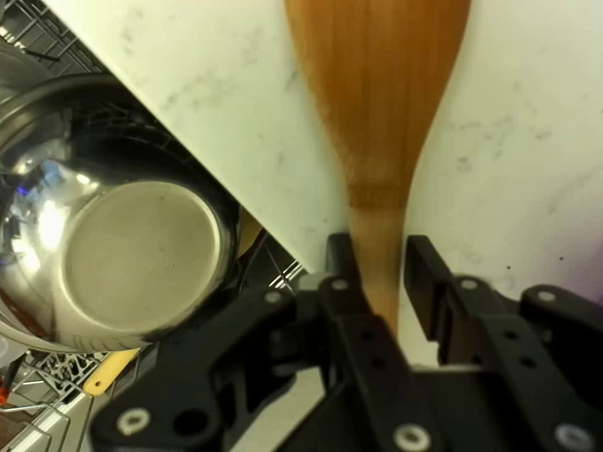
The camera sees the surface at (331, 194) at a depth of 16.7 cm.
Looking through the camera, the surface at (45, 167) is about 38.7 cm away.
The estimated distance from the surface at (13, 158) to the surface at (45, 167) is 3.2 cm.
